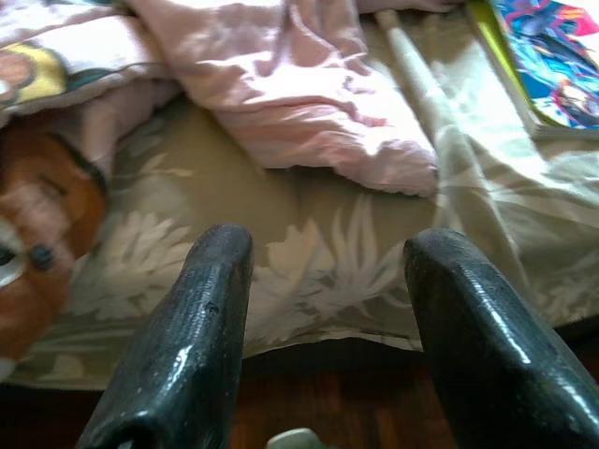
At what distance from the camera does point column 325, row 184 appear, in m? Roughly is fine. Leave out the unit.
0.29
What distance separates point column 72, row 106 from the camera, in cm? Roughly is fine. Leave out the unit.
24
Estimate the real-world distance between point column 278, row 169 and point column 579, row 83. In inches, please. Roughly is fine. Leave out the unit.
12
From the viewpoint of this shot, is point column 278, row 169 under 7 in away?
nope
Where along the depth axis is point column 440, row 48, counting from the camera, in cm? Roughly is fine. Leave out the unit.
40
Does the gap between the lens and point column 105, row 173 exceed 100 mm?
yep
